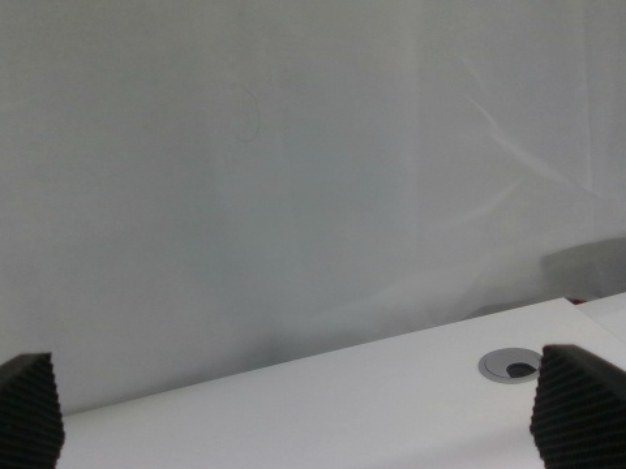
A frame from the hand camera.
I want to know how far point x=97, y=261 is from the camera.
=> 22.2 inches
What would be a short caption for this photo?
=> White table against a pale, sheet-like backdrop
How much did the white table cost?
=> I can't tell the table's price from this photo.
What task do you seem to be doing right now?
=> No clear task; my gripper is empty
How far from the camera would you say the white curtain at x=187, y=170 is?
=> 22.1 inches
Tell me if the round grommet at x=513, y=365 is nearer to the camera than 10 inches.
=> No
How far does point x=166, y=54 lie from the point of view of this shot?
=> 20.9 inches
